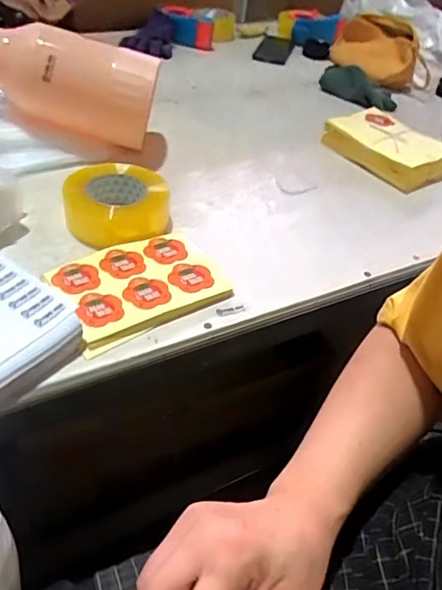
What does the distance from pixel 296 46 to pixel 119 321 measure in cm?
107.2

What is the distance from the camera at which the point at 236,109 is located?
104.3 cm

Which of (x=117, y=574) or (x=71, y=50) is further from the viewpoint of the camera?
(x=71, y=50)

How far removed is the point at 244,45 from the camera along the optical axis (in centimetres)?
130.9

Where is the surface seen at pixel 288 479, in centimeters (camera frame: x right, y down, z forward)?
(4.9, 13.5, 35.3)

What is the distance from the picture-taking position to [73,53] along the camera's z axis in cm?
75.6

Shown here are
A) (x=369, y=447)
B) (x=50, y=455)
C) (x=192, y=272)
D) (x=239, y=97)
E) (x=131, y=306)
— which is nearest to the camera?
(x=369, y=447)

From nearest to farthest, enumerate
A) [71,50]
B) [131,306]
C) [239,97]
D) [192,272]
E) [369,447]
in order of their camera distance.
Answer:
[369,447] → [131,306] → [192,272] → [71,50] → [239,97]

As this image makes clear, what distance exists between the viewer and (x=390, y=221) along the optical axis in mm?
813

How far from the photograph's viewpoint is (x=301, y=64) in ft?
4.092

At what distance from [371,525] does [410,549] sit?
4.2 cm

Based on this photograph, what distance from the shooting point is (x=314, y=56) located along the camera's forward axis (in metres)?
1.284

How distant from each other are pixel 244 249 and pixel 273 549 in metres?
0.449

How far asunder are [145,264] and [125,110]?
34.3 cm

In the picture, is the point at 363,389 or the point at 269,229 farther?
the point at 269,229

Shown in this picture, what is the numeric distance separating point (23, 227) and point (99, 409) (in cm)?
26.6

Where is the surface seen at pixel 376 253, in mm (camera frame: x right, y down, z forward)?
(238, -61, 786)

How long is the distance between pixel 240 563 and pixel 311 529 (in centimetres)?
6.5

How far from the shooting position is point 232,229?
701mm

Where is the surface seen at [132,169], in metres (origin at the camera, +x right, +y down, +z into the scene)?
(-0.129, -0.181, 0.738)

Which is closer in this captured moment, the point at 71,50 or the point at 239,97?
the point at 71,50

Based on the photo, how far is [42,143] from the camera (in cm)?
81.3

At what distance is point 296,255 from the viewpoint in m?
0.711
